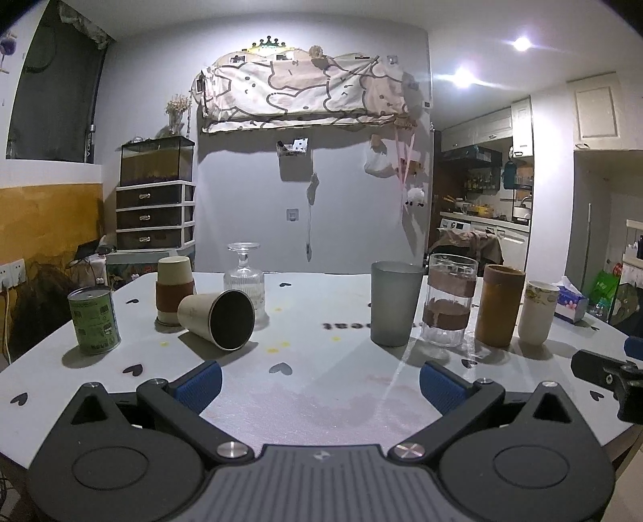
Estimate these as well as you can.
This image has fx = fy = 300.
Input: Is it the spot at pixel column 348, row 81 or the table @ column 330, row 402 that's farther from the camera?
(A) the spot at pixel column 348, row 81
(B) the table @ column 330, row 402
Output: (A) the spot at pixel column 348, row 81
Input: How far is the spot at pixel column 113, row 337 from me, looking through this camera?
(A) 173 mm
(B) 355 mm
Output: (B) 355 mm
Input: From the viewpoint of this shot, is the spot at pixel column 78, row 180 under 2000 mm away?
(A) Yes
(B) No
Output: (A) Yes
Input: How much distance separates the camera from the spot at pixel column 340, row 245?
(A) 2854 mm
(B) 5895 mm
(C) 1382 mm
Output: (C) 1382 mm
Input: am i right that the spot at pixel column 363, row 210 is further from camera than the spot at pixel column 286, row 410
(A) Yes
(B) No
Output: (A) Yes
Input: What's the distance to the spot at pixel column 344, row 248 from the camera position?
(A) 2220 mm
(B) 1386 mm
Output: (B) 1386 mm
